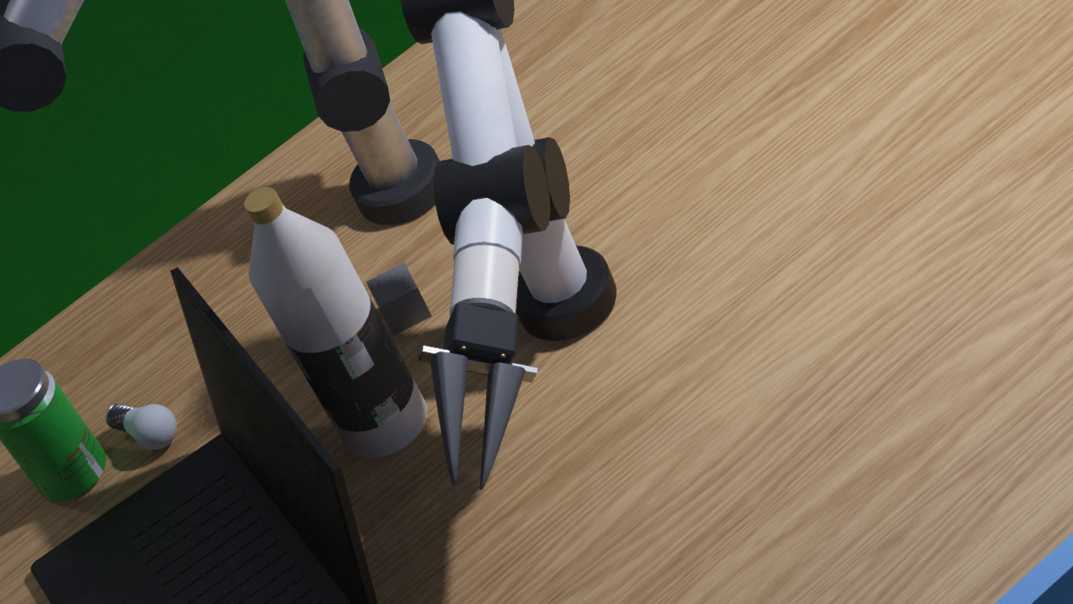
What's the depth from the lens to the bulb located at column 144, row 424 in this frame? 2.32 meters
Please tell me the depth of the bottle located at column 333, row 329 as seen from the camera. 2.12 meters
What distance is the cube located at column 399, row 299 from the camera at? 2.33 meters
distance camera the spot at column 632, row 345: 2.24 meters
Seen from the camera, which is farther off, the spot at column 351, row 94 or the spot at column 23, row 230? the spot at column 23, row 230
